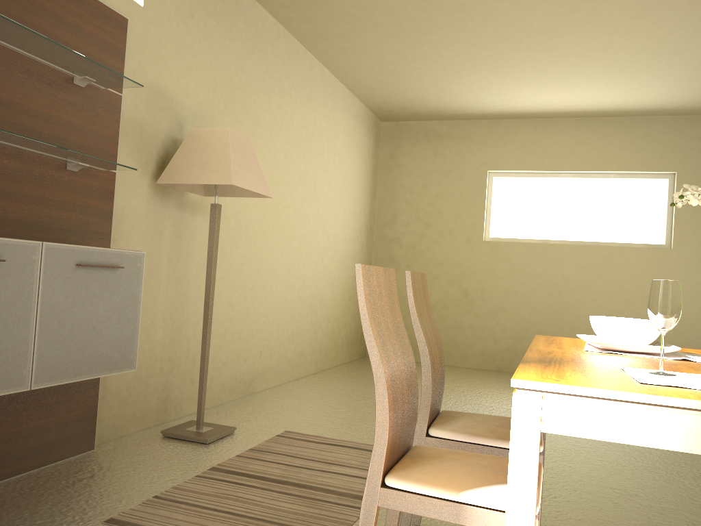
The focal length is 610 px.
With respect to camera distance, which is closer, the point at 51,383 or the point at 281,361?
the point at 51,383

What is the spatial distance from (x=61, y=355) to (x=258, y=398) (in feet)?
7.92

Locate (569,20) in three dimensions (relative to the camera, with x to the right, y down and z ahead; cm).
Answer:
(162, -180, 450)

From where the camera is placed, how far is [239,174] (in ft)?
11.1

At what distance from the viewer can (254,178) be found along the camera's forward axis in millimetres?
3569

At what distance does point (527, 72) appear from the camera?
563cm

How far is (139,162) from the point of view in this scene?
11.2 feet

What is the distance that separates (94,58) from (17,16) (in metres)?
0.45

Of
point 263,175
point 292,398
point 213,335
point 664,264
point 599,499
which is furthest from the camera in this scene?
point 664,264

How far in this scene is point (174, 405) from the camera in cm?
384

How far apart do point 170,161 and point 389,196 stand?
431 cm

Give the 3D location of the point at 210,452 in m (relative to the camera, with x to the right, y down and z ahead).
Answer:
(-0.75, 1.01, 3.24)

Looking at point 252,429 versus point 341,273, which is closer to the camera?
point 252,429

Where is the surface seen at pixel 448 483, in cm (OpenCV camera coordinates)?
(25, 56, 154)

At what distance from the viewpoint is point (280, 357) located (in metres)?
5.29

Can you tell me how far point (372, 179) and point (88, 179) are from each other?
4.81 metres

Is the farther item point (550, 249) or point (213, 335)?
point (550, 249)

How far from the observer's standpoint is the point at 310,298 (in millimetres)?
5848

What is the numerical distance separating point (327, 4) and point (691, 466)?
3.93 m

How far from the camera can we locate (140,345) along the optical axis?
11.5 feet

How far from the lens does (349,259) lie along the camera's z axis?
22.5 ft

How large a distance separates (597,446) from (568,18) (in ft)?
9.97

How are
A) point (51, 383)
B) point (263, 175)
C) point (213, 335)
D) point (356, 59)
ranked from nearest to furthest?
point (51, 383), point (263, 175), point (213, 335), point (356, 59)
